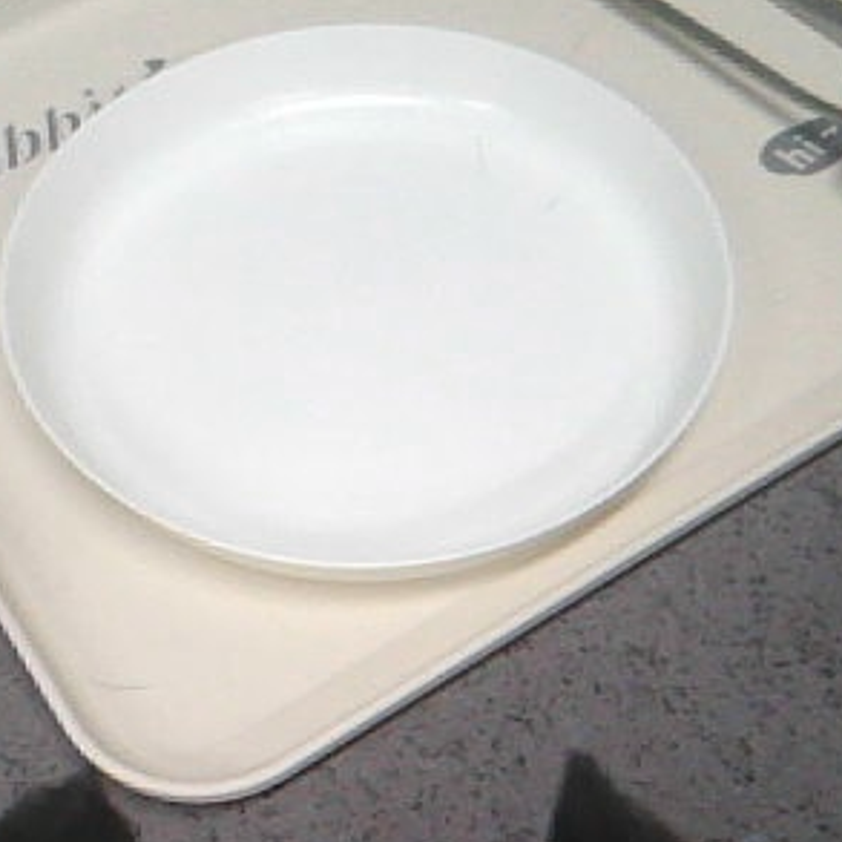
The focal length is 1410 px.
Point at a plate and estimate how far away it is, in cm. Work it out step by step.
Location: (366, 300)
Edges: (1, 301), (731, 301)
Apparent size = 731 - 1 = 730 px
Actual size: about 18.2 cm
Distance from the camera = focal length * actual size / apparent size = 1410 * 18.2 / 730 = 35.2 cm
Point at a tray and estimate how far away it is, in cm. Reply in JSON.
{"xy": [193, 671], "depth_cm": 31.5}
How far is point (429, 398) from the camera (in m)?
0.35
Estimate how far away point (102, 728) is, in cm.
30.5
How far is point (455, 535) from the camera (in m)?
0.33
